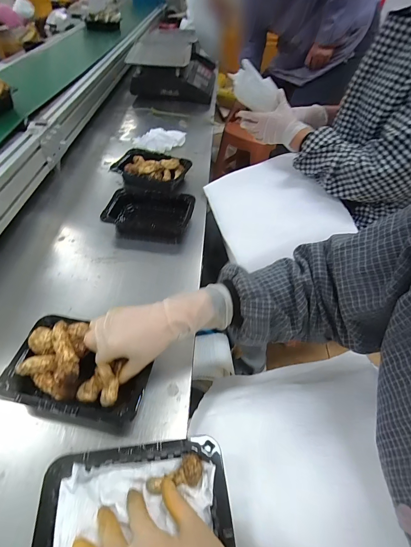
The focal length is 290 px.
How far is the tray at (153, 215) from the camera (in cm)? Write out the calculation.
Endpoints: (102, 211), (190, 220)
Physical size: about 20.0 cm
Size in pixels = sqrt((190 - 102)^2 + (220 - 211)^2) = 88 px
Depth = focal length * physical size / size in pixels = 290 * 20.0 / 88 = 65.9 cm
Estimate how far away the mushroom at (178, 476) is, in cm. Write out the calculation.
Endpoints: (149, 493), (201, 460)
Physical size: about 6.8 cm
Size in pixels = sqrt((201 - 149)^2 + (493 - 460)^2) = 62 px
Depth = focal length * physical size / size in pixels = 290 * 6.8 / 62 = 31.8 cm
